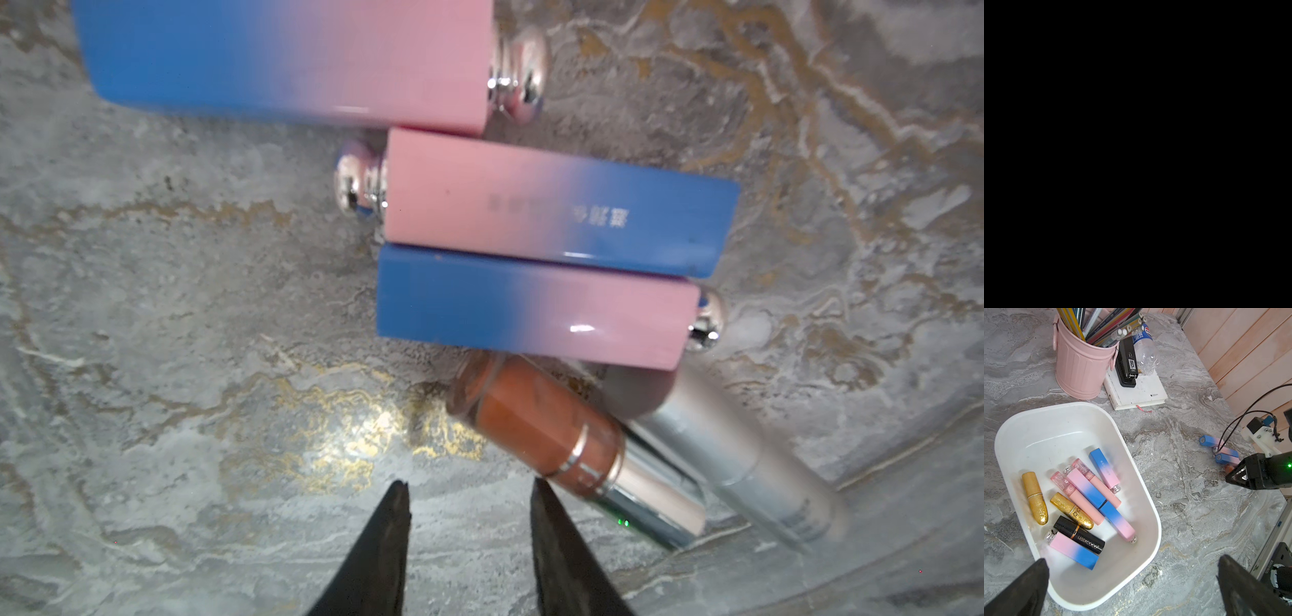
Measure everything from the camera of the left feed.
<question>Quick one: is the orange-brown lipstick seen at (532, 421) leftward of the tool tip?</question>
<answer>No.</answer>
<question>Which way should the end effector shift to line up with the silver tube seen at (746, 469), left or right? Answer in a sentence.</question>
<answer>Aligning the TCP with the silver tube seen at (746, 469) requires a shift to the right.</answer>
